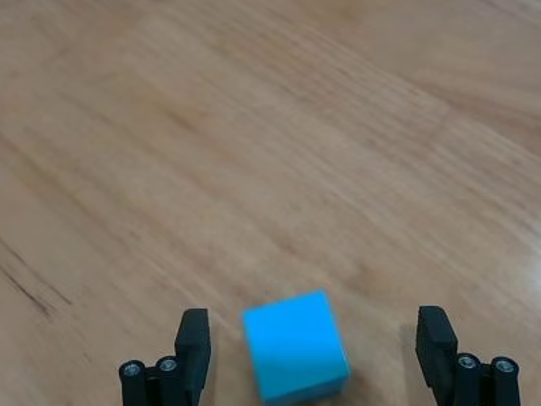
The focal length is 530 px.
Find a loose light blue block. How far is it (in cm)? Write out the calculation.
Pixel: (292, 344)
Endpoints: (252, 360), (340, 338)
Size in pixels = √((340 - 252)² + (360 - 338)²) = 91 px
True size ≈ 3.0 cm
Depth = focal length × true size / size in pixels = 530 × 3.0 / 91 = 17.5 cm
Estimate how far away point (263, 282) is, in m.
0.22
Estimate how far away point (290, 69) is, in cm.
27.5
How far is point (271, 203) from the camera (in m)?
0.24
